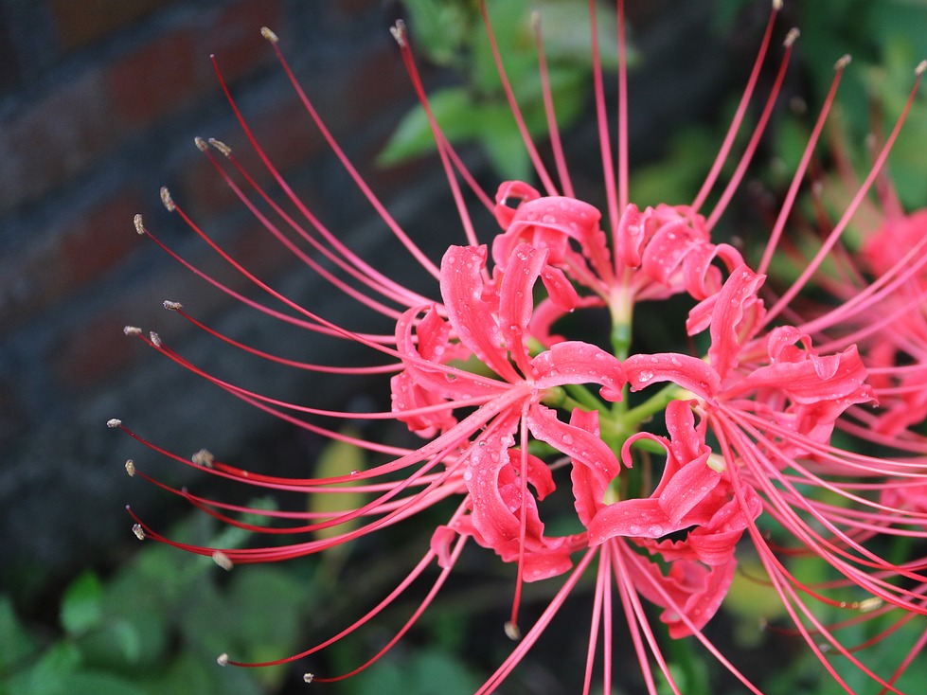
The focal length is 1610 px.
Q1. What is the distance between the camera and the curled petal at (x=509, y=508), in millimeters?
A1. about 305 millimetres

